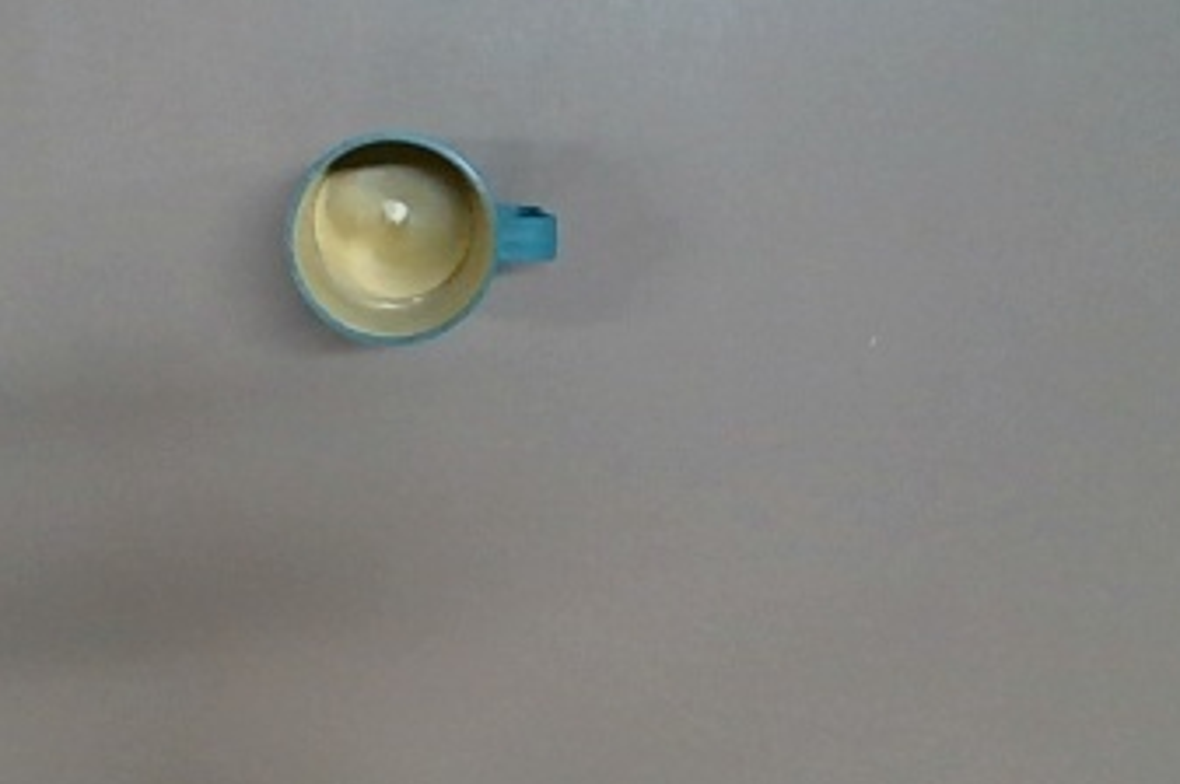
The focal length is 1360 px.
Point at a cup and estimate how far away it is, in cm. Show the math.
Location: (397, 232)
Edges: (306, 296), (482, 176)
Size in the image = sqrt((482 - 306)^2 + (296 - 176)^2) = 213 px
True size: about 9.2 cm
Distance = focal length * true size / size in the image = 1360 * 9.2 / 213 = 58.7 cm
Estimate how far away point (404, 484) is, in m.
0.644
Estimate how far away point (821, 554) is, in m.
0.645
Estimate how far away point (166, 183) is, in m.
0.616
